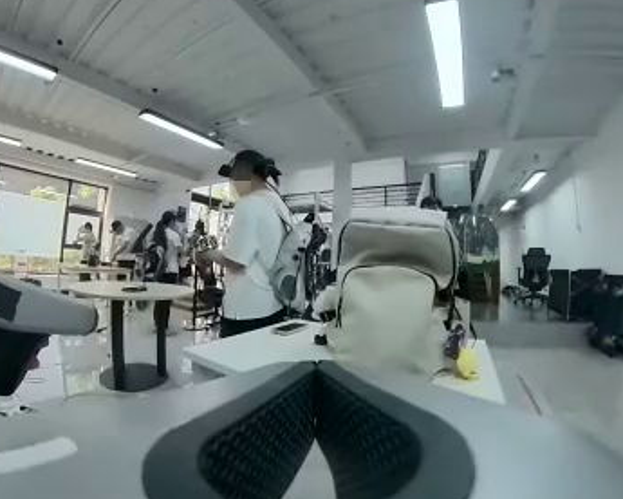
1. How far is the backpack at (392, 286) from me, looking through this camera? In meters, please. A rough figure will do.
approx. 0.64 m
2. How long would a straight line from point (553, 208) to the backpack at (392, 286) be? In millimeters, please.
approx. 5246 mm
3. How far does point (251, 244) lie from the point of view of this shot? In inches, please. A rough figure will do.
approx. 49 in
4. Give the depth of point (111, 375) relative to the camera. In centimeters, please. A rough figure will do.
approx. 183 cm
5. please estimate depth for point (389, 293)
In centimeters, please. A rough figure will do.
approx. 63 cm
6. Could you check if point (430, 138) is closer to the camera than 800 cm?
yes
